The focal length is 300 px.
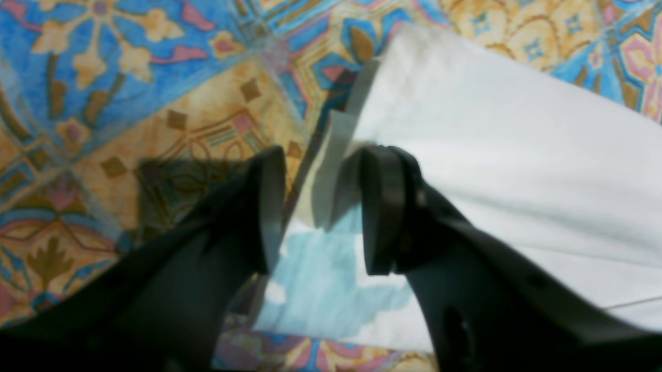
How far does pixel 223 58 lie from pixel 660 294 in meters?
0.28

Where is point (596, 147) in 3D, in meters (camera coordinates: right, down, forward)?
(0.137, -0.020, 0.152)

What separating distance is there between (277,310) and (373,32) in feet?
0.46

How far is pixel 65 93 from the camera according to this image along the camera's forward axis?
124 mm

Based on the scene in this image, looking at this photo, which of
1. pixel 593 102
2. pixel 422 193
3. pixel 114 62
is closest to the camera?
pixel 422 193

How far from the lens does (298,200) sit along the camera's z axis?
135 mm

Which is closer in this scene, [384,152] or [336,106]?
[384,152]

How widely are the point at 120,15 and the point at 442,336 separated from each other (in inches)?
6.59

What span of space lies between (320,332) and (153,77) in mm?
140

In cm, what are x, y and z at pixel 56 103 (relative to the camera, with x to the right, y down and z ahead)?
(-11.4, -3.4, 12.4)

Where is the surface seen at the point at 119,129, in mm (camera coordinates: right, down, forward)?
(-91, -24, 130)

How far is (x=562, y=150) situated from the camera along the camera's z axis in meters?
0.15

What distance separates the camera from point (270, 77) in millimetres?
137

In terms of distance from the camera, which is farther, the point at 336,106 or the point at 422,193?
the point at 336,106

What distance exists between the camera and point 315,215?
0.438 feet

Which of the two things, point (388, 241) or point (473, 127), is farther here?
point (473, 127)

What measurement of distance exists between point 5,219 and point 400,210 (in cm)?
16.3

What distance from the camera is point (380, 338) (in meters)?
0.15

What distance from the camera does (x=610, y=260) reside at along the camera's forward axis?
16.9 centimetres

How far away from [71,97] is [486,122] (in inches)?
7.13

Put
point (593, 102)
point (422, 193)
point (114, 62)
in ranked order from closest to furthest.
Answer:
point (422, 193)
point (114, 62)
point (593, 102)

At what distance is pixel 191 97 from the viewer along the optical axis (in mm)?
132

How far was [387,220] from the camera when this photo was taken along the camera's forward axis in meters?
0.09
